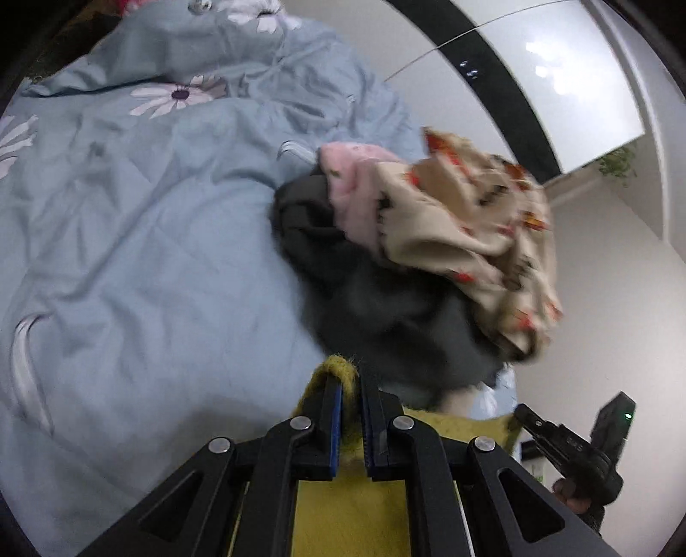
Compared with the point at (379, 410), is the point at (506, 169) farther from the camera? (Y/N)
Y
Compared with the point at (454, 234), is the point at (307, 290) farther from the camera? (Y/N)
Y
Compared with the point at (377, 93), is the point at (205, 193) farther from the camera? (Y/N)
N
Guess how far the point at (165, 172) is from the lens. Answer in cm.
about 18.4 centimeters
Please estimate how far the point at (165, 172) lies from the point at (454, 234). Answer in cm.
about 27.1 centimeters
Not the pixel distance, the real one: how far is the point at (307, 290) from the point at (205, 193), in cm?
about 15.9 centimeters
